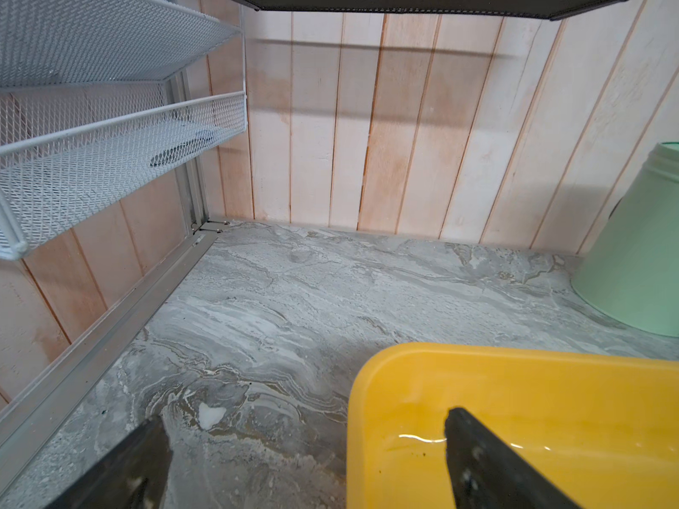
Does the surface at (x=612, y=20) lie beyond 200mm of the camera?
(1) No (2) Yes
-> (2)
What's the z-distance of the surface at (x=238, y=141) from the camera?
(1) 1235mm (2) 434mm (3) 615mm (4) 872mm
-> (2)
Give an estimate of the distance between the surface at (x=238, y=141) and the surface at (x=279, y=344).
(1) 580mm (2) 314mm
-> (2)
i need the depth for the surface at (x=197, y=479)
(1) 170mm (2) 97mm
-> (1)
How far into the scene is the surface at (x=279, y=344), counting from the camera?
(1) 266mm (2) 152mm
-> (1)
